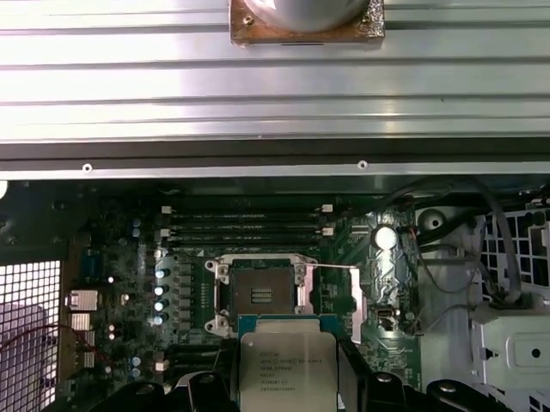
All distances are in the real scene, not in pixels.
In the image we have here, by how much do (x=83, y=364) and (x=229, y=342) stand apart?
22.2cm

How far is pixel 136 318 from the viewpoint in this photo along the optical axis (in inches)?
12.10

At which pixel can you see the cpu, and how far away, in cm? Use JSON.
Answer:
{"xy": [288, 367], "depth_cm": 14.4}

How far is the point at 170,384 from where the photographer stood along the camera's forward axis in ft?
0.96

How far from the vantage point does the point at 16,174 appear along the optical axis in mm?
168

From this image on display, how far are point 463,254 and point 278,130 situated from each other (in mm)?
216

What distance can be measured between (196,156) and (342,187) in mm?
152

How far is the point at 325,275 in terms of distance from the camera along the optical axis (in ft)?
1.02

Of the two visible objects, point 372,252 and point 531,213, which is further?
point 372,252

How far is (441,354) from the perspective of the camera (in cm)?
31.7

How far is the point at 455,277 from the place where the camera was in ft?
1.06

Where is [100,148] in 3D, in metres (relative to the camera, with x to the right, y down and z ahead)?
(-0.087, -0.031, 0.169)

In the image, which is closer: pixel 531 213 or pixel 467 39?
pixel 531 213

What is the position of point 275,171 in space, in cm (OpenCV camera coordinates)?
(0.0, -1.9, 16.8)

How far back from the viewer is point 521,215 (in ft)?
0.86

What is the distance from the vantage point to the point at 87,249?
308 millimetres

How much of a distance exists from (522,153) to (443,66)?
221 millimetres

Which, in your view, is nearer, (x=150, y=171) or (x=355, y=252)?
(x=150, y=171)
